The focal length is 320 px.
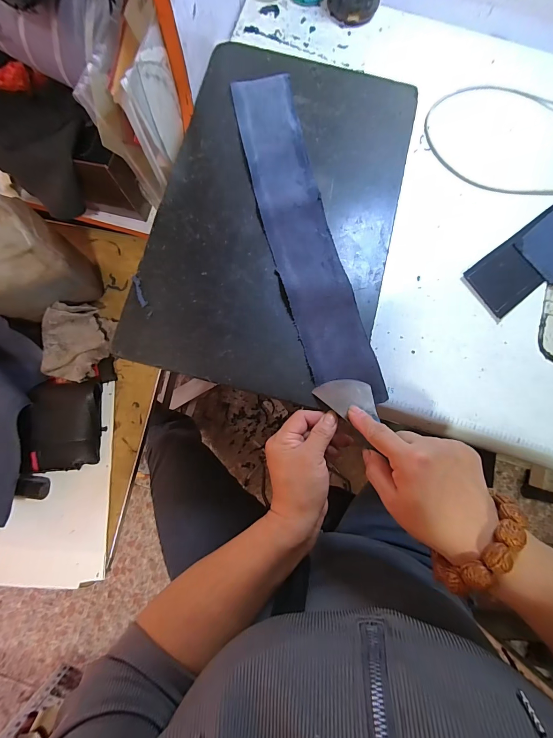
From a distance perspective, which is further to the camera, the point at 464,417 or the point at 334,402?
the point at 464,417

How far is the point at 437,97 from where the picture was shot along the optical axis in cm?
40.5

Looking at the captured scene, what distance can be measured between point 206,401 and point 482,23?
1019 mm

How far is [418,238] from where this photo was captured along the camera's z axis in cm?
37.9

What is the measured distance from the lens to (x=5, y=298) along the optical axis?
0.49 m

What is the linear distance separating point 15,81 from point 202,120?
289mm

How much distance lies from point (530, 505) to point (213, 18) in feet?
4.61

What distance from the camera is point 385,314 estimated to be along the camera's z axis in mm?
364

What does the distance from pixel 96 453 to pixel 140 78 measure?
0.51 metres

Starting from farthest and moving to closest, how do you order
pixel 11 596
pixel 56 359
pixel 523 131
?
pixel 11 596 > pixel 56 359 > pixel 523 131

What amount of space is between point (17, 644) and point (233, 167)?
1398 millimetres

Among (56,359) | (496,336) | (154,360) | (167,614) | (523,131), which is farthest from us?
(56,359)

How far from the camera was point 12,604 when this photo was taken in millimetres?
984

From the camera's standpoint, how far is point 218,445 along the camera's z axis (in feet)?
3.50

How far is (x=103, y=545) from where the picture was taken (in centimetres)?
50.6

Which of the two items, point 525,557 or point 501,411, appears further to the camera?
point 501,411

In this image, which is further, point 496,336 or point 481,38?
point 481,38

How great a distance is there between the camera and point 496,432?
345 mm

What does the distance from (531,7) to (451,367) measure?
0.47 meters

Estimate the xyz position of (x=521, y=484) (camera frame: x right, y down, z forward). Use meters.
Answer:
(0.797, 0.374, 1.037)

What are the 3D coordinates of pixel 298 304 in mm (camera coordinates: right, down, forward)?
(22, -66, 327)

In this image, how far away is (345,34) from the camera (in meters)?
0.42

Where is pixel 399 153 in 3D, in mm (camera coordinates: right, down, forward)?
(142, -248, 368)
